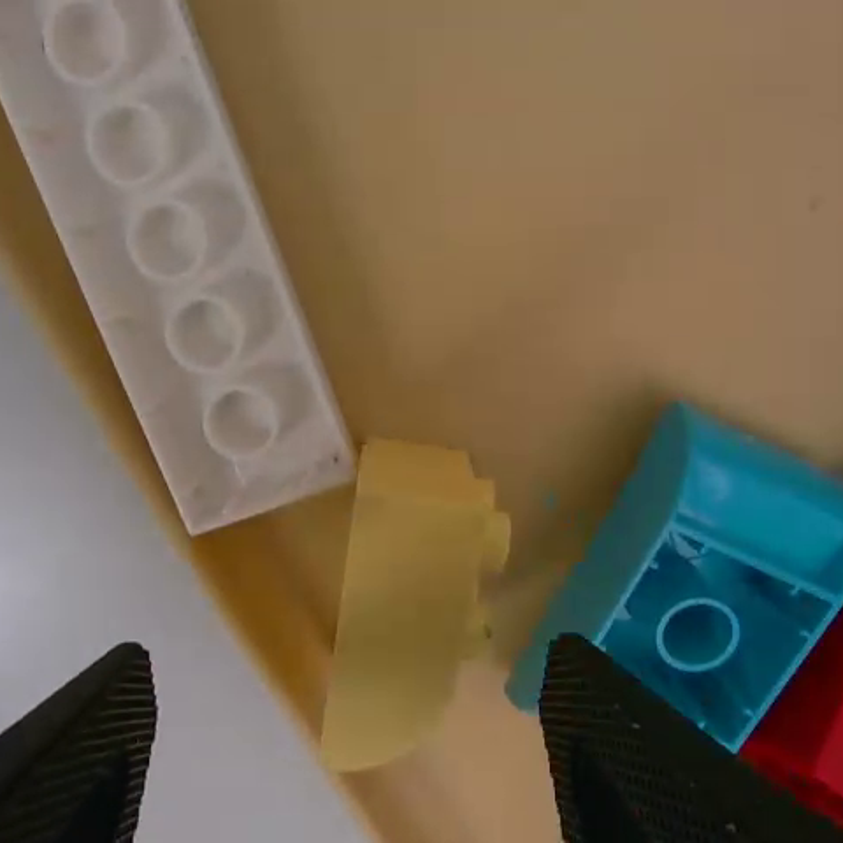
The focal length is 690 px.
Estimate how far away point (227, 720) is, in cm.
14.7
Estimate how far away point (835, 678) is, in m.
0.111
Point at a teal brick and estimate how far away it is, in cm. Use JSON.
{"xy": [701, 580], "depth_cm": 11.2}
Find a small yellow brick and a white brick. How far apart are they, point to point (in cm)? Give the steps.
Small yellow brick: pixel (404, 599), depth: about 10.7 cm
White brick: pixel (160, 236), depth: about 11.5 cm
Offset in the image plane: about 7.1 cm
Depth offset = 11.5 - 10.7 = 0.8 cm
Total distance = sqrt(offset in the image plane^2 + depth offset^2) = sqrt(7.1^2 + 0.8^2) = 7.1 cm
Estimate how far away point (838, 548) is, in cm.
10.9
